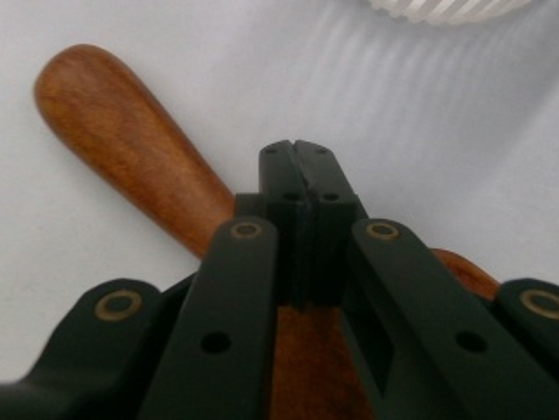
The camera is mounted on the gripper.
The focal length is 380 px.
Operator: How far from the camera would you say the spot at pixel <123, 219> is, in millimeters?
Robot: It's about 122 millimeters away.
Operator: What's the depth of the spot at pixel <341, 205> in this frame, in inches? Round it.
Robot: About 3 inches.
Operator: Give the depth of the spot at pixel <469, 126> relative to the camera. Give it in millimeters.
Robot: The camera is 130 millimeters from the spot at pixel <469, 126>.
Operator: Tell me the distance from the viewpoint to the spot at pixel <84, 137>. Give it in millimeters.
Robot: Looks like 105 millimeters.
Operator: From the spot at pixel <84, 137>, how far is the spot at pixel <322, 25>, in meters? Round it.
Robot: Roughly 0.08 meters in a straight line.
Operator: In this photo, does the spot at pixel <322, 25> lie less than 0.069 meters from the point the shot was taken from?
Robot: No.
